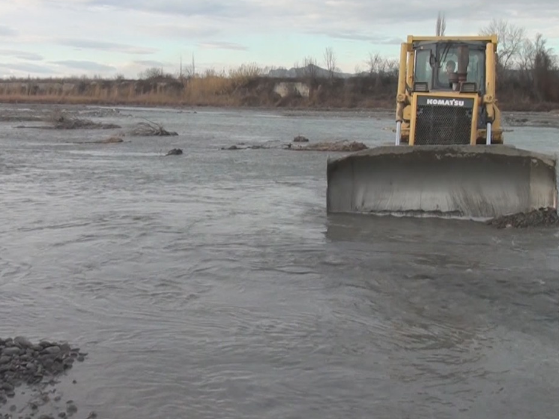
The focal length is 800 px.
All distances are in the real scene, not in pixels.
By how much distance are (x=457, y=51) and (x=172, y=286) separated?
7816 millimetres

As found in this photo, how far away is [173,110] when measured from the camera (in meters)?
67.9

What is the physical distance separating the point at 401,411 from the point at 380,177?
7104 mm

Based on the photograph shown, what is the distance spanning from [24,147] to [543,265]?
2072cm

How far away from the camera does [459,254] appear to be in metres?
9.68

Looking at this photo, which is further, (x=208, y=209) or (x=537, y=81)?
(x=537, y=81)

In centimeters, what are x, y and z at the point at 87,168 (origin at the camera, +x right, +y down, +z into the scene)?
(-482, -103, 1980)

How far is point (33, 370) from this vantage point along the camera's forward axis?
18.2 ft

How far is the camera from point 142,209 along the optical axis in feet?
42.7

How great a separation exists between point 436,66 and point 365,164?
2.97m

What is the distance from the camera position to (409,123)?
44.4 ft

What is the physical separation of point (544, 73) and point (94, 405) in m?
72.1

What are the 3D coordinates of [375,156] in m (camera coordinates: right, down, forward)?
(1.39, -0.76, 11.63)

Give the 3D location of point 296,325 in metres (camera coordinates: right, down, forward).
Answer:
(0.14, 1.00, 6.84)

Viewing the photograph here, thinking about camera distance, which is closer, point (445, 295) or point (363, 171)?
point (445, 295)

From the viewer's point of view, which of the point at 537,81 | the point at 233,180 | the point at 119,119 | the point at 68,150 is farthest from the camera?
the point at 537,81

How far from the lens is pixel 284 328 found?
22.2 ft

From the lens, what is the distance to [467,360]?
6.03 meters

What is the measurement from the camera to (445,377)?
5.70 metres

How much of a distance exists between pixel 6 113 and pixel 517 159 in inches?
1779

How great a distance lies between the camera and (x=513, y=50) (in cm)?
7841

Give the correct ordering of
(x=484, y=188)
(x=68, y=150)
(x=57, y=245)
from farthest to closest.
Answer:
(x=68, y=150) → (x=484, y=188) → (x=57, y=245)

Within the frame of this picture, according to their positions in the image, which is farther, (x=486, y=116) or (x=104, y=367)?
(x=486, y=116)
